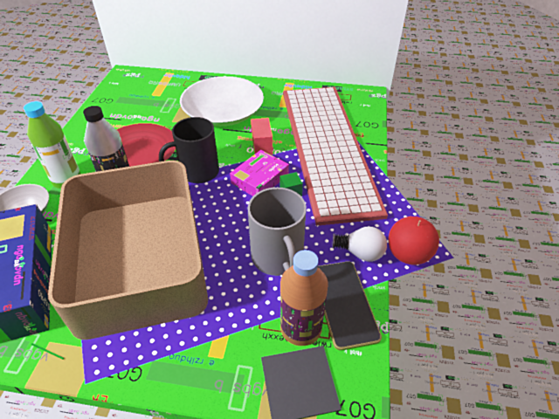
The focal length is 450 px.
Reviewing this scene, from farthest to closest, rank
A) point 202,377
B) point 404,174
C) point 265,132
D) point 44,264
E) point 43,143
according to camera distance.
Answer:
1. point 404,174
2. point 265,132
3. point 43,143
4. point 44,264
5. point 202,377

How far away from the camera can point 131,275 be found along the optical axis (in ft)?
2.37

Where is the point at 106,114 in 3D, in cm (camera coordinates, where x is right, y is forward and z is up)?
(-40.1, 104.0, 22.0)

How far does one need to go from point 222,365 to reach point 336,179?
1.345ft

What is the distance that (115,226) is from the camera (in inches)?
31.32

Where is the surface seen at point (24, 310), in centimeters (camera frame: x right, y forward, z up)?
(-34.8, 61.2, -13.8)

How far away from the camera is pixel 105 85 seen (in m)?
1.13

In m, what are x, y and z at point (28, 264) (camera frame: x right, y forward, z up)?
(-0.366, 0.653, -0.081)

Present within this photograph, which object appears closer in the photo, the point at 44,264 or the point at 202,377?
the point at 202,377

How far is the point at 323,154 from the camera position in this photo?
911 mm

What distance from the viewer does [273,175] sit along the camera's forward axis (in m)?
0.85

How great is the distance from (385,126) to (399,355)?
66.6cm

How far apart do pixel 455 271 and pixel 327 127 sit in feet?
2.58

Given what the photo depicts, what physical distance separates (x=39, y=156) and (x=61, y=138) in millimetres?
54

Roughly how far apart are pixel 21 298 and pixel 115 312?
0.13 metres

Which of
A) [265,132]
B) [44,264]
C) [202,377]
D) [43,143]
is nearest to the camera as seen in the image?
[202,377]

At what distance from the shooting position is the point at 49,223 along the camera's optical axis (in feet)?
2.64

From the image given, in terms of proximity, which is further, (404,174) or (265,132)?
(404,174)

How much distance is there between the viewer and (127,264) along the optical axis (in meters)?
0.74

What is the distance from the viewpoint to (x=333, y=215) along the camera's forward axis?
2.616 ft

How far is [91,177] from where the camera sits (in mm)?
768

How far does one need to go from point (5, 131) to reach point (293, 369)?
195.5cm
